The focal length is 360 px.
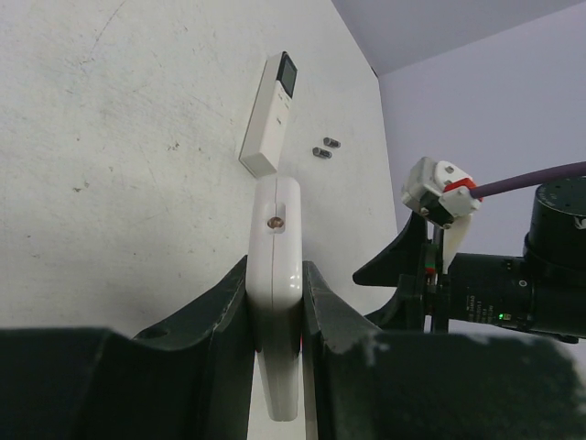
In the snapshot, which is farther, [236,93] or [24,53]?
[236,93]

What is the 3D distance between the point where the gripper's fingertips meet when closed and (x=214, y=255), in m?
0.138

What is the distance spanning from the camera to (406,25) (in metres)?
0.760

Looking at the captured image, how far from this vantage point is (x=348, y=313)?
8.8 cm

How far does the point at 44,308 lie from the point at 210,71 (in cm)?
22.7

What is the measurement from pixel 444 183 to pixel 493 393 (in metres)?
0.236

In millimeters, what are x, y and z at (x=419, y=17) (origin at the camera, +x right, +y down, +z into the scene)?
(268, -429, 742)

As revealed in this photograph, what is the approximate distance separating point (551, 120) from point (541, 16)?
0.758 ft

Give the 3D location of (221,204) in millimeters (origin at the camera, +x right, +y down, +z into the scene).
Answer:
(-57, -16, 293)

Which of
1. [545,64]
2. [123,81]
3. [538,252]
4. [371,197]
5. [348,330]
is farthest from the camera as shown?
[545,64]

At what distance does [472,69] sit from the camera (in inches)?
31.82

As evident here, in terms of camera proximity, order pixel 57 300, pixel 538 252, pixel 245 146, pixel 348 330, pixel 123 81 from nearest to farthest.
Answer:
pixel 348 330 < pixel 57 300 < pixel 123 81 < pixel 538 252 < pixel 245 146

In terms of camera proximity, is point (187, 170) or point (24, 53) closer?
point (24, 53)

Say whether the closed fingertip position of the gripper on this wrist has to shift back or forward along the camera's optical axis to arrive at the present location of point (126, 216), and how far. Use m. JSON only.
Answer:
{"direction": "forward", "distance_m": 0.065}

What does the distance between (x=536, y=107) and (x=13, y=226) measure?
0.877 metres

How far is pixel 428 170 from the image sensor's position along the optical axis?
252 mm

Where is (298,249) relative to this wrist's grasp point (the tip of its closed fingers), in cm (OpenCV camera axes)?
(0.7, -0.9, -4.1)

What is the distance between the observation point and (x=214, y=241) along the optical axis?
0.915ft

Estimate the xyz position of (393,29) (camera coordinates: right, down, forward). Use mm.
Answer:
(221, -420, 773)

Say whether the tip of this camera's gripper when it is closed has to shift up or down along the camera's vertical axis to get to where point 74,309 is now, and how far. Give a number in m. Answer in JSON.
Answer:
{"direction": "down", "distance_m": 0.026}

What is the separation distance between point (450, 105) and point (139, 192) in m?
0.793

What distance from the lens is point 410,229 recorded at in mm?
336

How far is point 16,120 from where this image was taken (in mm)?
171

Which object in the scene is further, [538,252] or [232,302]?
[538,252]

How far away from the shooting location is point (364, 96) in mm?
747

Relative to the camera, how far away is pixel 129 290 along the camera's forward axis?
8.21 inches

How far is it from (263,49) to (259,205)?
0.337 metres
